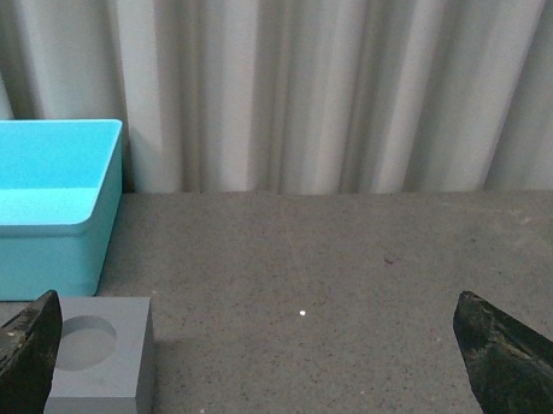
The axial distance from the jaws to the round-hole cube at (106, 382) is 128 millimetres.
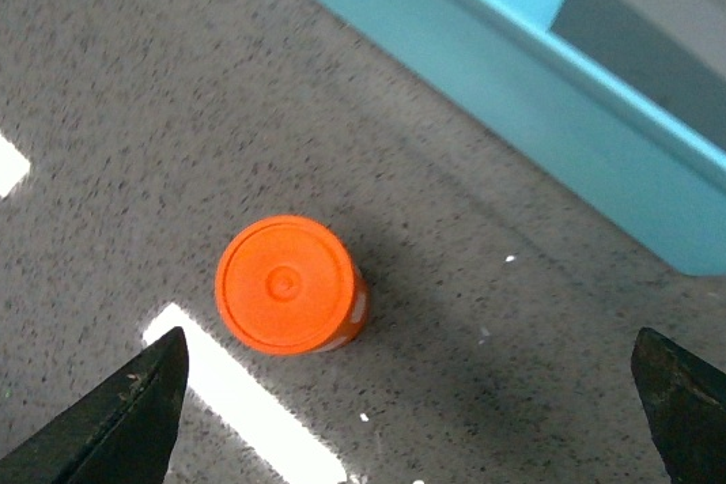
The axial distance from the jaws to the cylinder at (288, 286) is 64 millimetres.
